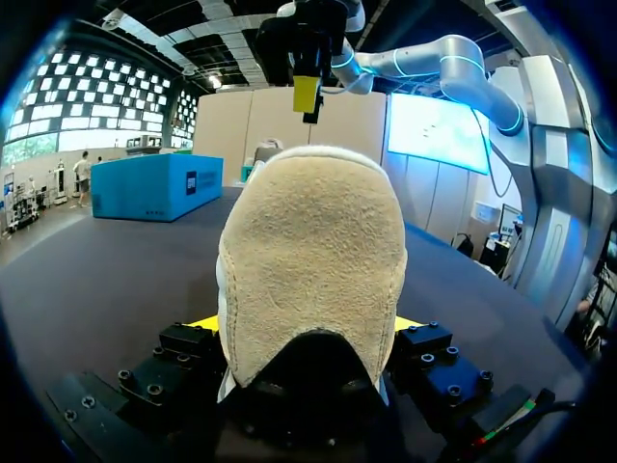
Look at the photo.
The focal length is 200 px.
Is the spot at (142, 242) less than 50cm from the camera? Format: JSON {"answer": true}
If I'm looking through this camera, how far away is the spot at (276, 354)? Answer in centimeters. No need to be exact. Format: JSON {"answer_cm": 6}
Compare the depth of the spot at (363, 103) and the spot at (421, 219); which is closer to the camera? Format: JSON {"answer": "spot at (363, 103)"}
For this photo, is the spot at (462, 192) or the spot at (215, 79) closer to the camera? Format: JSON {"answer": "spot at (462, 192)"}
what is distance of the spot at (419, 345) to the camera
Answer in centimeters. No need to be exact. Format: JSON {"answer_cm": 7}
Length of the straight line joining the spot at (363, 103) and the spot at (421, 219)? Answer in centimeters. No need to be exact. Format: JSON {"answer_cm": 154}
